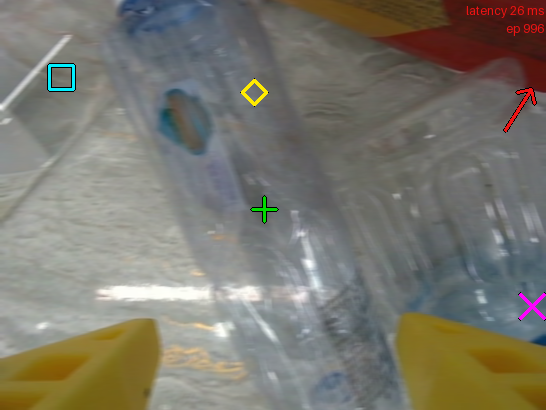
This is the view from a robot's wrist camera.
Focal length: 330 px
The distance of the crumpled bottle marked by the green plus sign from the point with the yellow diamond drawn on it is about 51mm.
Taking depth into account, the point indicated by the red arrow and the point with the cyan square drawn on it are 201mm apart.
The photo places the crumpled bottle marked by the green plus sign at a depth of 144mm.
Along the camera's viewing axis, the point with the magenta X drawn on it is 150mm out.
